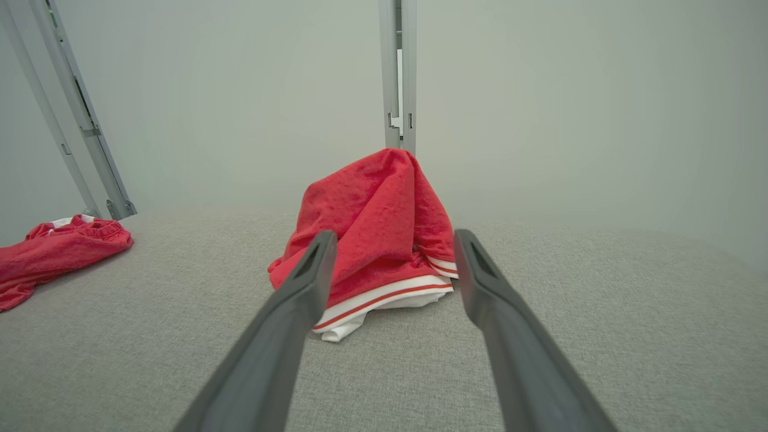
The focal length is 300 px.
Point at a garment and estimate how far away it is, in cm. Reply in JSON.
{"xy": [374, 203], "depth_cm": 27.2}
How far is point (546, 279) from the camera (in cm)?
33.4
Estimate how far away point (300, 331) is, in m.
0.078
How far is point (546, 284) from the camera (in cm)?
32.4
